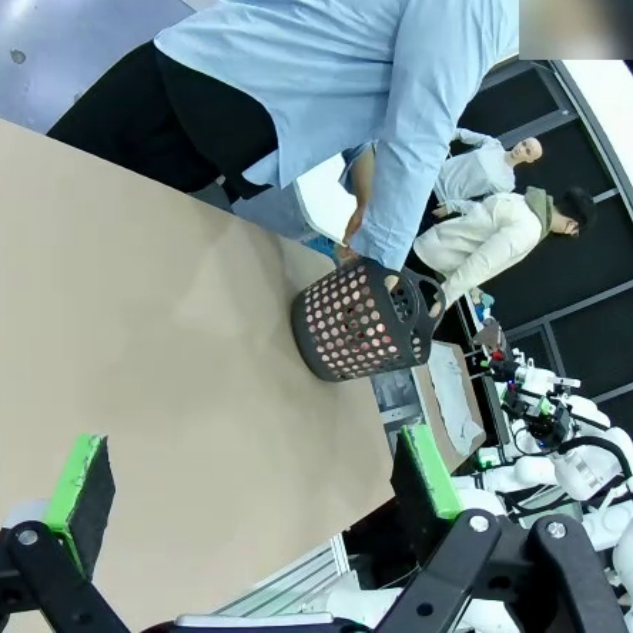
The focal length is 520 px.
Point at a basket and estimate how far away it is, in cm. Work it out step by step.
Pixel: (357, 327)
Edge pixels: (357, 259), (380, 373)
Span in the image = √((380 - 357)² + (373 - 259)²) = 116 px
True span ≈ 20.5 cm
Distance = focal length × true span / span in the image = 520 × 20.5 / 116 = 91.9 cm
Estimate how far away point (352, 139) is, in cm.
84.2
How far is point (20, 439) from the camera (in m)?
0.43
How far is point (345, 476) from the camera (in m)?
0.92
